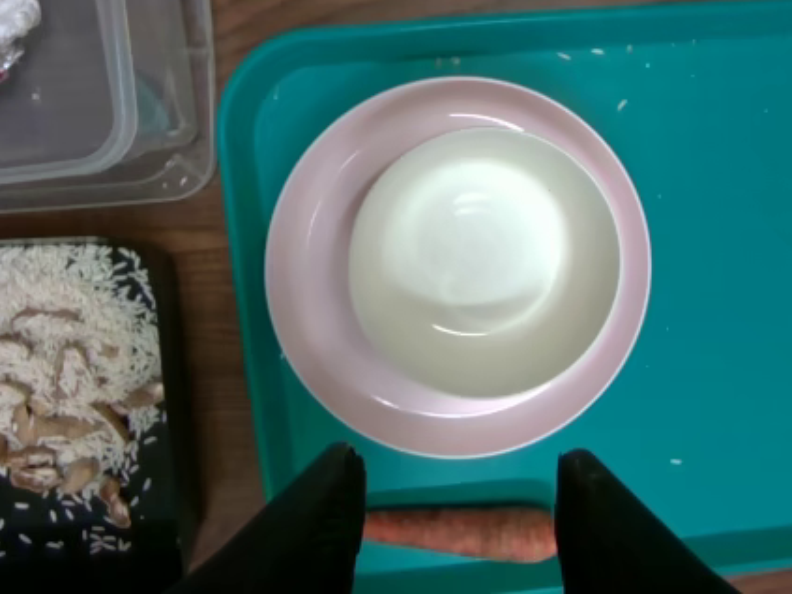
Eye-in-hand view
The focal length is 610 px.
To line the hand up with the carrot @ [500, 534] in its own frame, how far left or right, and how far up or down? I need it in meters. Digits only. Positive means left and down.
[-0.020, 0.194]

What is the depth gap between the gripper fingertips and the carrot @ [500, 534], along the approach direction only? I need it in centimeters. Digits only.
14.8

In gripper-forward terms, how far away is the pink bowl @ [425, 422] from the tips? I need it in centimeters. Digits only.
17.3

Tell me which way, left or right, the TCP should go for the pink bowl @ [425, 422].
left

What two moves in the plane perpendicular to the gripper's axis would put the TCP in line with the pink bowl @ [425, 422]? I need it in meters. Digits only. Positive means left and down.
[0.018, 0.141]

